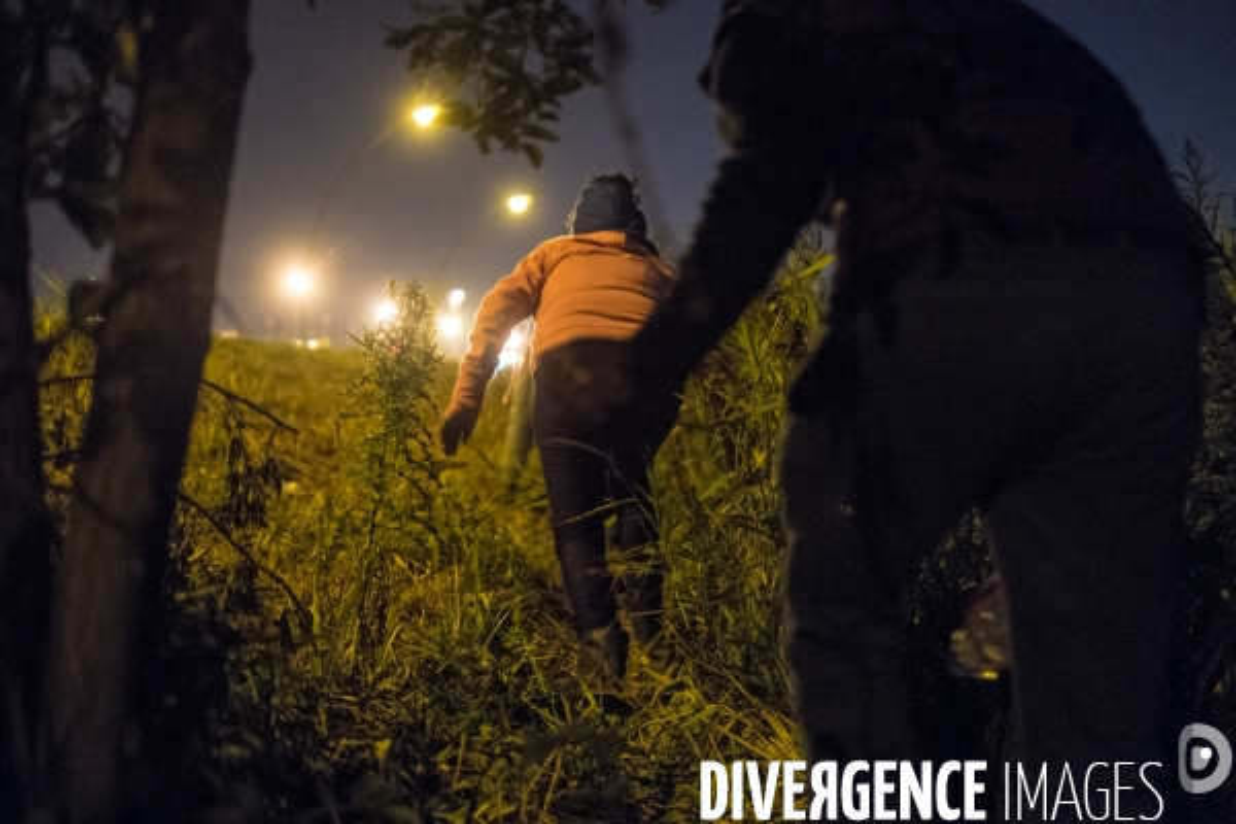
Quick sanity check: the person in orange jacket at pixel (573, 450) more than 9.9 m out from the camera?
nope

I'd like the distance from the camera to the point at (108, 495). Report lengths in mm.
It's 2930 mm away.

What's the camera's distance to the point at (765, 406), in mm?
It's about 3843 mm away.

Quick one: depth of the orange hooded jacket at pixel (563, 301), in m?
About 4.55 m.

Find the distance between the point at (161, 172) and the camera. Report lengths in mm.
Approximately 2914 mm.

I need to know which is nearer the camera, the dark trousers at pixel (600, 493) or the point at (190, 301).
The point at (190, 301) is the nearer one.

